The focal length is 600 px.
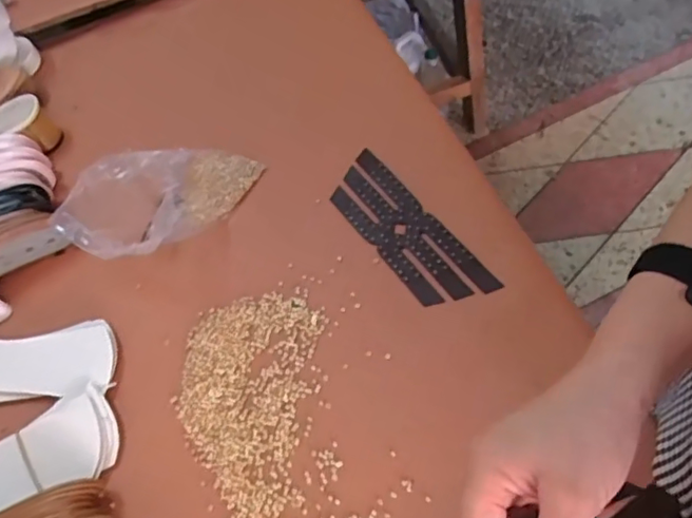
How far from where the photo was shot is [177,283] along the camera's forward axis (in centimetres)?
63.4

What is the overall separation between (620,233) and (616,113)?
33.8 cm

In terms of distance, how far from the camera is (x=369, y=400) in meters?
0.538

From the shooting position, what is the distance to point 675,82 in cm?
139.4

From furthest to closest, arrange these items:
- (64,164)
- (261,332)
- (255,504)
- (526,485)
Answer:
(64,164), (261,332), (255,504), (526,485)

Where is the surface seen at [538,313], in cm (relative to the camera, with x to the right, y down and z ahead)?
(17.9, 5.1, 54.2)

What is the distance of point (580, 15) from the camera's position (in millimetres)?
1588

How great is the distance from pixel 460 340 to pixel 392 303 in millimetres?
74

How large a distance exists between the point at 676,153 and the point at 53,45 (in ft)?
4.211

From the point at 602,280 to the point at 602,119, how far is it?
1.446 feet

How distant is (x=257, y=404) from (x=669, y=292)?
377mm

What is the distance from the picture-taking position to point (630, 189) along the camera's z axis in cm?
134.4

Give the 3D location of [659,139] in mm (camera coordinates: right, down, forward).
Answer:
(751, -285, 1353)

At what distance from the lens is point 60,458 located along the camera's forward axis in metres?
0.556

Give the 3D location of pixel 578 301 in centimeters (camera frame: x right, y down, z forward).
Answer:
(49.6, 9.0, 123.4)

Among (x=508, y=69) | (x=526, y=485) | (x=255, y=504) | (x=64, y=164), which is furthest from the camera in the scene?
(x=508, y=69)

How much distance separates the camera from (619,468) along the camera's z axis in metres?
0.265

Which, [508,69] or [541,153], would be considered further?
[508,69]

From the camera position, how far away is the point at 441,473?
49.3 cm

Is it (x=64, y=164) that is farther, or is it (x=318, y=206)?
(x=64, y=164)

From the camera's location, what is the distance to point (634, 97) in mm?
1415

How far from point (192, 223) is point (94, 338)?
14.9 centimetres

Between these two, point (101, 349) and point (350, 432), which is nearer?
point (350, 432)
